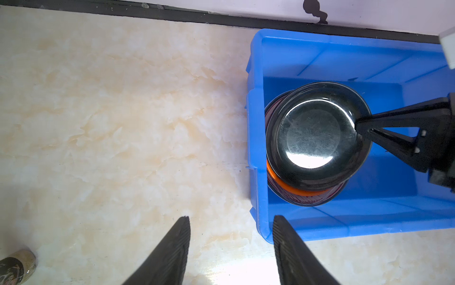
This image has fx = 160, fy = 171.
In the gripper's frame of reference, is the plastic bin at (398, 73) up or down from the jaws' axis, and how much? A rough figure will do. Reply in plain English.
According to the wrist camera, the plastic bin sits relative to the claw's center line at 0.05 meters up.

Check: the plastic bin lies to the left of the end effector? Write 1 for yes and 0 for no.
0

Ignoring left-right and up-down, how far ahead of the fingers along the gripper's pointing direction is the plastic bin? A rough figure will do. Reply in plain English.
The plastic bin lies ahead of the gripper tips, along the gripper axis, by 0.26 meters.

